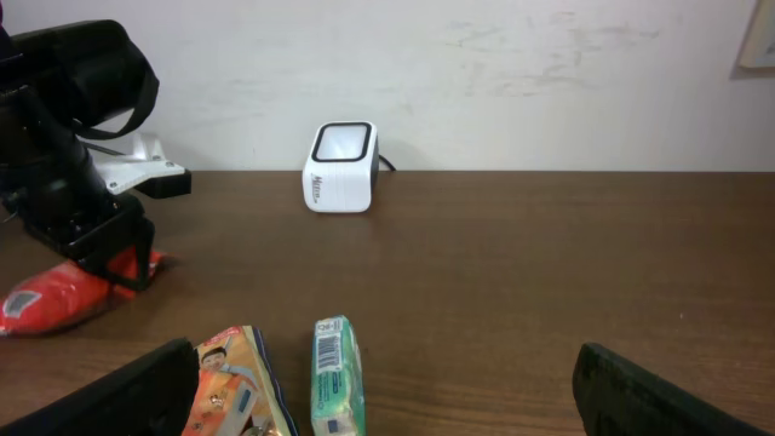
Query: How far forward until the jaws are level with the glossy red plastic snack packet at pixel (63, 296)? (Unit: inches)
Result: 7.9 in
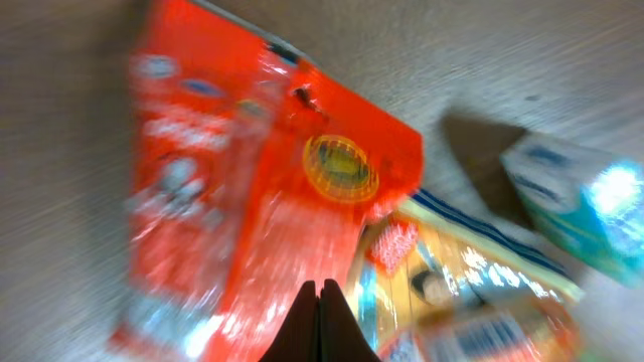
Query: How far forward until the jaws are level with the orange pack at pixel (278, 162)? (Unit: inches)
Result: 1.8 in
